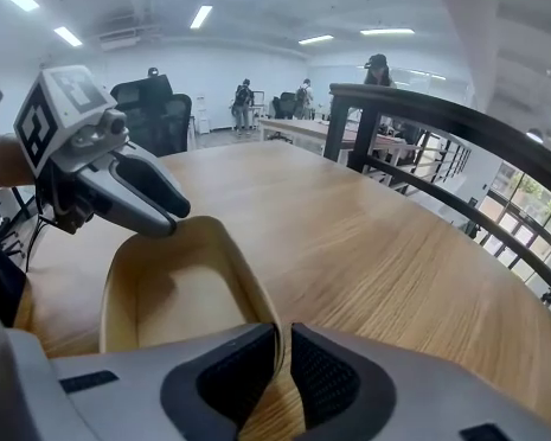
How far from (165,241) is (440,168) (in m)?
3.440

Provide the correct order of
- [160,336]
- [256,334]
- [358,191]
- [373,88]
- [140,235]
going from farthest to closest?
[373,88] > [358,191] > [140,235] > [160,336] > [256,334]

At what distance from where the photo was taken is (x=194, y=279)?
16.5 centimetres

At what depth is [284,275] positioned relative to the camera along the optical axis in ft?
0.671

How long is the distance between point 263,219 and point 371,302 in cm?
19.8

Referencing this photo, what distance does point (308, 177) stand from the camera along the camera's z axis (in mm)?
452

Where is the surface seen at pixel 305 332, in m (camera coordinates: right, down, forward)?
(0.016, 0.061, 0.086)

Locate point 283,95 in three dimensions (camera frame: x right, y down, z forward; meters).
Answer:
(0.171, -2.820, 3.633)

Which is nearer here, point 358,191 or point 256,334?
point 256,334

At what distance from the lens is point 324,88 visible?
506.6 cm

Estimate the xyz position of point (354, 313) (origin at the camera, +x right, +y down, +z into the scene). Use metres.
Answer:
(0.084, 0.098, 0.165)

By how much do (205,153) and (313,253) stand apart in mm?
545

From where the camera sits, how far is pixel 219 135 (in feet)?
16.507

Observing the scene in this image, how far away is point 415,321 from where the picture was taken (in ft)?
0.496

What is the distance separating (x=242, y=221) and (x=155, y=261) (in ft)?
0.483

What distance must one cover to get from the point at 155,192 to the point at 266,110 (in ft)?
21.316

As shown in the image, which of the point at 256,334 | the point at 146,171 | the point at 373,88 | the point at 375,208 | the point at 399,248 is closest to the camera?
the point at 256,334

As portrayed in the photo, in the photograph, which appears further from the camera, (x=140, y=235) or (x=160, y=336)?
(x=140, y=235)

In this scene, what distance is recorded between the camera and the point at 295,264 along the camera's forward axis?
21.8 centimetres

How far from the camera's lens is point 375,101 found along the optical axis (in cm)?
48.0

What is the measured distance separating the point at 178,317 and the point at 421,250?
35.5 cm

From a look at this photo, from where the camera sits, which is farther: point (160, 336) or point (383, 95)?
point (383, 95)

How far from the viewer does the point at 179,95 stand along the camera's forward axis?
855 millimetres
